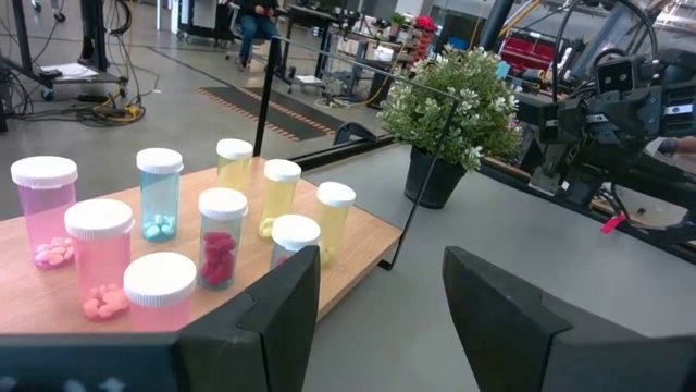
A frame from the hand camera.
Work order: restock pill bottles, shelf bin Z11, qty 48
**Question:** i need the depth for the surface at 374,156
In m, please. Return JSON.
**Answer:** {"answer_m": 0.516}

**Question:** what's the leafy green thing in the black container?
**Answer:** a potted plant

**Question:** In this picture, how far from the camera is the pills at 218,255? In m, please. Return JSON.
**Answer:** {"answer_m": 0.216}

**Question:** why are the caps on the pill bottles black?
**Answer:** They aren't black, the caps are white.

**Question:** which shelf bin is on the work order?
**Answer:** Z11

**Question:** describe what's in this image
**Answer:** A gripper's dark fingers point toward a wooden surface holding tinted, white-capped pill bottles, with a potted plant, a robot arm and a workshop behind.

